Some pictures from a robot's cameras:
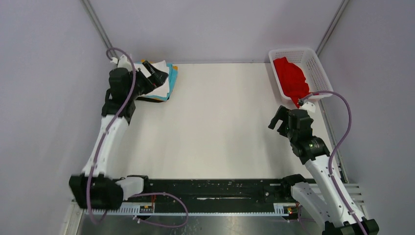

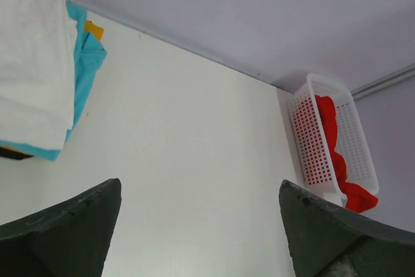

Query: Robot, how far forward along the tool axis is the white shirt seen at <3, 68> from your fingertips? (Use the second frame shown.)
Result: 175 millimeters
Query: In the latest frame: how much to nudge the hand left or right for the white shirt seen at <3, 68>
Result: 217 millimeters to the left
